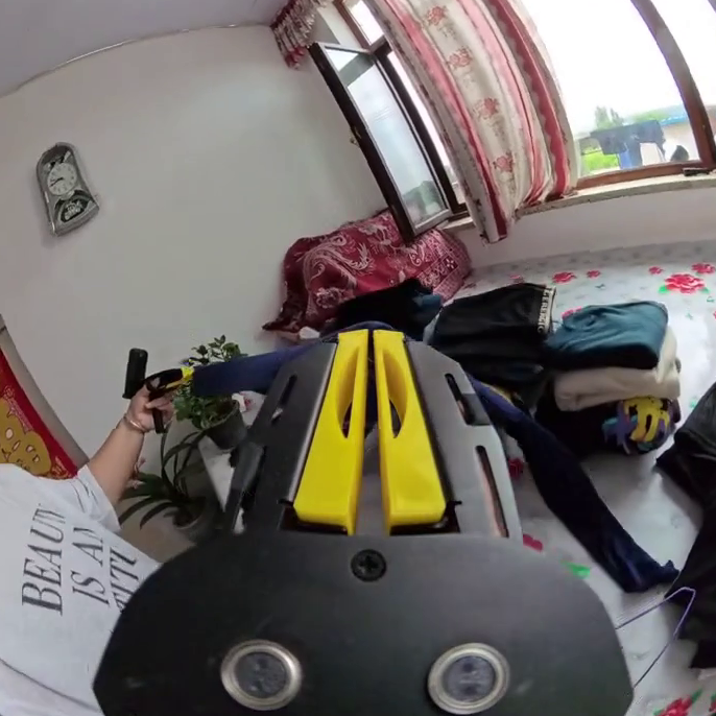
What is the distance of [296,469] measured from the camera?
0.227 ft

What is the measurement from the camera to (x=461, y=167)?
1480 mm

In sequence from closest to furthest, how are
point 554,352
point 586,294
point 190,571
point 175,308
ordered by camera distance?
point 190,571
point 554,352
point 586,294
point 175,308

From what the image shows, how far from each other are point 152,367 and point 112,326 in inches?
12.45

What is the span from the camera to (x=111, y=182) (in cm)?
107.2

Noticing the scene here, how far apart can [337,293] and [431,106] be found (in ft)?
4.33

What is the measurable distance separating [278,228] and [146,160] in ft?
3.04

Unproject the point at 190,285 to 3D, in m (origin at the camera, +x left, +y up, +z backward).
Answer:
(0.926, 0.389, -1.434)

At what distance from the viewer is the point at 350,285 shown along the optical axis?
149.5 centimetres

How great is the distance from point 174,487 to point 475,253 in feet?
7.71

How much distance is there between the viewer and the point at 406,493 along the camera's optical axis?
0.210 feet

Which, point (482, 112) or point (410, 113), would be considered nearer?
point (482, 112)

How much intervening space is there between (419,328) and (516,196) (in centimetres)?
121.5

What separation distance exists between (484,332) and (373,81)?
7.223ft

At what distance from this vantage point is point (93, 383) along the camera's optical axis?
1.17 metres

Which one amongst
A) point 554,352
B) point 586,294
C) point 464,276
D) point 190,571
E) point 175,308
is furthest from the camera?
point 464,276

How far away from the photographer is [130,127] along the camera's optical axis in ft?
3.46

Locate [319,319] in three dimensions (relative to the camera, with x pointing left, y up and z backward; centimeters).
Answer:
(20.8, 20.6, -158.3)

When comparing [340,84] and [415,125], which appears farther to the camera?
[415,125]

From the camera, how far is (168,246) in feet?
4.37

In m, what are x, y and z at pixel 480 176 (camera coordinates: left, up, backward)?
(-0.731, 1.050, -1.439)

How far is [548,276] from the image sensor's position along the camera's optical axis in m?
1.35

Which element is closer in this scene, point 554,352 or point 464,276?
point 554,352
